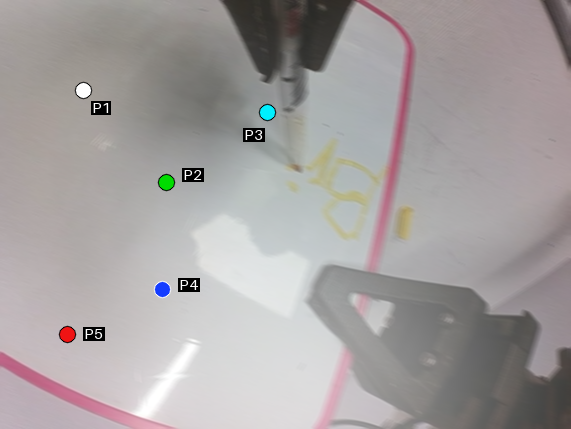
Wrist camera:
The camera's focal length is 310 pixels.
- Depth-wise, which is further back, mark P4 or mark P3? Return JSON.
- {"result": "mark P3"}
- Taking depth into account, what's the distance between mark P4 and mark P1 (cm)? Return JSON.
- {"result_cm": 9.3}
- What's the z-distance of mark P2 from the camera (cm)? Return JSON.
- {"result_cm": 11.5}
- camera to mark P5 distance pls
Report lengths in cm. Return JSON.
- {"result_cm": 8.9}
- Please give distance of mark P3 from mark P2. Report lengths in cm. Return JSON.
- {"result_cm": 5.6}
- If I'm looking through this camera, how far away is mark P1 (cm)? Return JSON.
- {"result_cm": 10.6}
